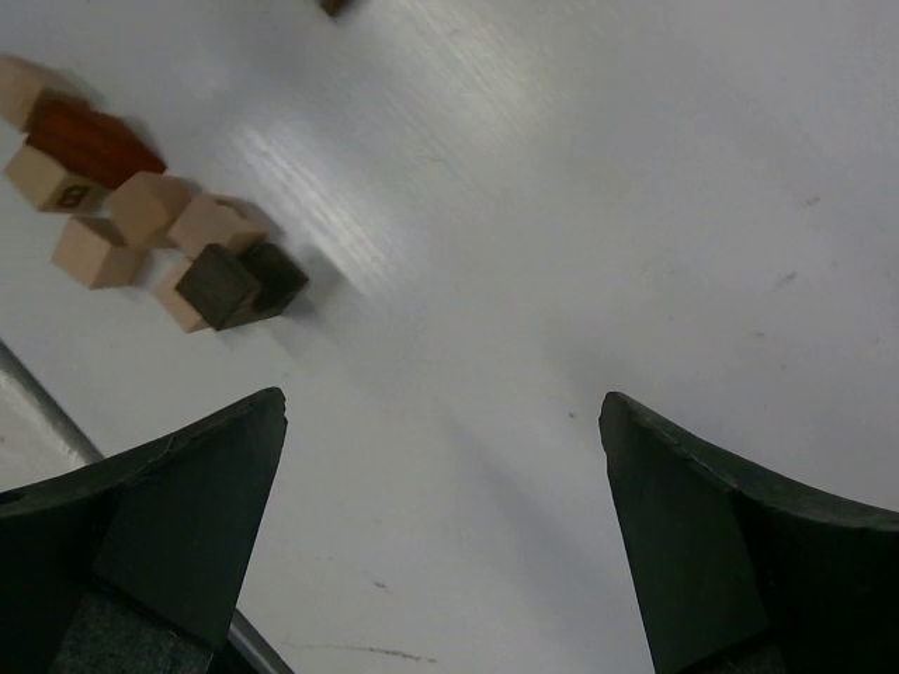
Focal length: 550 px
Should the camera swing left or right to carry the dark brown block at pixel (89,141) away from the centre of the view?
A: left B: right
B

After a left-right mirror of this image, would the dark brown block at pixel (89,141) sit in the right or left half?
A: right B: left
A

